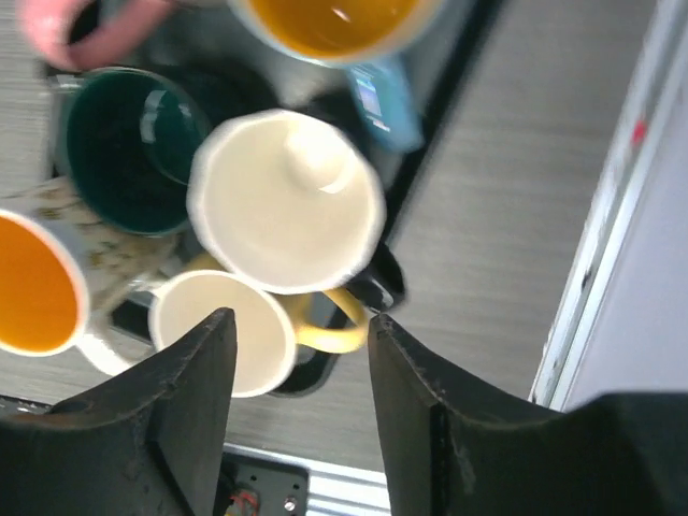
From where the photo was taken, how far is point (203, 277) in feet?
0.779

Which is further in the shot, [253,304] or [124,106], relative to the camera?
[124,106]

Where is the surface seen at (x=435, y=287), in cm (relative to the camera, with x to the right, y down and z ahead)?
(6.4, 2.1, 33.4)

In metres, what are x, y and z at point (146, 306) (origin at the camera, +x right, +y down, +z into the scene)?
(-0.153, 0.038, 0.349)

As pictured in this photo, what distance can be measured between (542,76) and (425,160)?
0.079 m

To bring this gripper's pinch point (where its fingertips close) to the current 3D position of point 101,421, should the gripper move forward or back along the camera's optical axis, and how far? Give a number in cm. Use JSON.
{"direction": "back", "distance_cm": 8.9}

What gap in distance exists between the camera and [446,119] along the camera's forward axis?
289mm

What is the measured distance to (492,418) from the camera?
68 mm

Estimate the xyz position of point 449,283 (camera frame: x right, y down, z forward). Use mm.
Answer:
(73, 18, 331)

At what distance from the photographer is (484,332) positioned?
343mm

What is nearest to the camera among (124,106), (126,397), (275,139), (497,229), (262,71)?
(126,397)

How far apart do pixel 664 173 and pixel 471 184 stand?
0.109m

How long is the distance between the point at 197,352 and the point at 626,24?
0.283 meters

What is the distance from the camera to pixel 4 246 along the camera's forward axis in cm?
24.1

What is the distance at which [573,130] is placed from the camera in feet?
0.930

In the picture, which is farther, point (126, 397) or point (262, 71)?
point (262, 71)

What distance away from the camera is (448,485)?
0.212 ft

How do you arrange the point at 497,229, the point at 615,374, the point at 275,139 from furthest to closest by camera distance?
the point at 615,374, the point at 497,229, the point at 275,139

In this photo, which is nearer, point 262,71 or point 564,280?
point 262,71

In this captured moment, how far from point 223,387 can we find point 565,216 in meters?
0.258

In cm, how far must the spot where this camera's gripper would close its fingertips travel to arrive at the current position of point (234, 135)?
9.1

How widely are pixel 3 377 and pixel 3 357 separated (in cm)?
2.7

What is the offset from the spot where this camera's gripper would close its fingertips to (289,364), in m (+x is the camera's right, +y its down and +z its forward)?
(-0.015, 0.037, 0.097)

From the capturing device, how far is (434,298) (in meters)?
0.337

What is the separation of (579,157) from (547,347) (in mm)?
136

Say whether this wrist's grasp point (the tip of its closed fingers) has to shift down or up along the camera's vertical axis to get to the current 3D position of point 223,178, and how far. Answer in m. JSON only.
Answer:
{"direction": "up", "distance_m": 0.055}

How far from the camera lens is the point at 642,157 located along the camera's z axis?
28.5 centimetres
